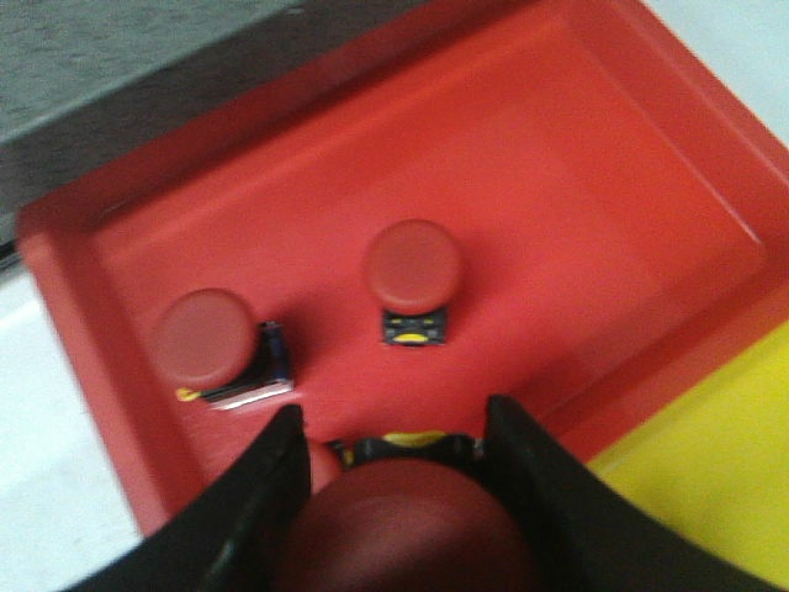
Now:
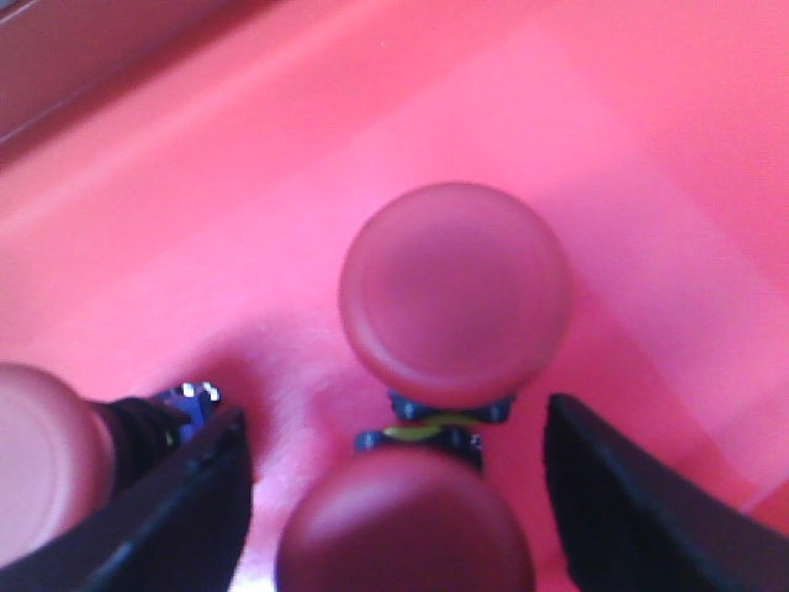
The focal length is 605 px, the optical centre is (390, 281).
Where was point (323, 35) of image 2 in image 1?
[352, 132]
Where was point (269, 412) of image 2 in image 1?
[316, 345]
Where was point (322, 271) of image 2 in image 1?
[348, 268]
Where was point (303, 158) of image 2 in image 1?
[338, 203]
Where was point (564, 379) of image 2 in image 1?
[482, 330]
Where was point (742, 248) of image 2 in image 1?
[583, 262]
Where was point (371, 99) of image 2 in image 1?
[379, 171]
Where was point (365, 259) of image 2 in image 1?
[380, 248]
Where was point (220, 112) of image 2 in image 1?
[289, 175]
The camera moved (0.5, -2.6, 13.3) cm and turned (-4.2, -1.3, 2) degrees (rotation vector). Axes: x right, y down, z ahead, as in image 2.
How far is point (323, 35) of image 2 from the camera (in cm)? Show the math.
In image 1: (352, 132)
Lens distortion: small
Corrected for the turn = (352, 132) rotated by (4.2, 1.3, -2) degrees = (359, 85)
Shift in y = 85 - 35 = 50 px
Pixels from centre = 85 - 281 = -196 px
Depth = (focal length · move down - pixels from centre · move ahead) / shift = (605 · (-2.6) - (-196) · 13.3) / 50 = (-1573 - (-2606.8)) / 50 = 1033.8 / 50 = 20.7 cm
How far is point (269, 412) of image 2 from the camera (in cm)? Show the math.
In image 1: (316, 345)
Lens distortion: small
Corrected for the turn = (316, 345) rotated by (4.2, 1.3, -2) degrees = (332, 303)
Shift in y = 303 - 412 = -109 px
Pixels from centre = 303 - 281 = 22 px
Depth = (focal length · move down - pixels from centre · move ahead) / shift = (605 · (-2.6) - 22 · 13.3) / (-109) = (-1573 - 292.6) / (-109) = -1865.6 / (-109) = 17.1 cm
